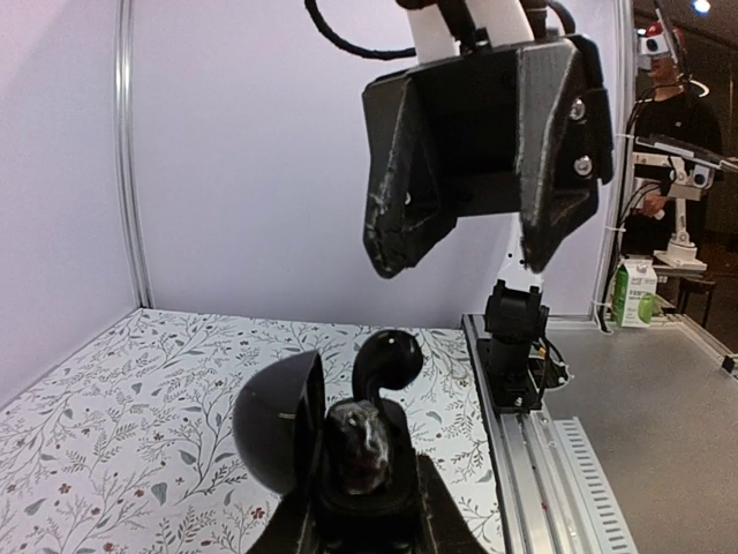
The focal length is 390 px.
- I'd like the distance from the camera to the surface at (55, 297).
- 572 mm
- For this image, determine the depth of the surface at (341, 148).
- 697 mm
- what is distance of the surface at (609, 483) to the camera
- 339 mm
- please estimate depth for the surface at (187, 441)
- 421 mm
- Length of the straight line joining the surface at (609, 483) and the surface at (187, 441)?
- 501 mm
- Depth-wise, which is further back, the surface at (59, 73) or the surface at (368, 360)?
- the surface at (59, 73)
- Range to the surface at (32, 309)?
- 516 mm
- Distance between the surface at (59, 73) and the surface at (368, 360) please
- 816 mm
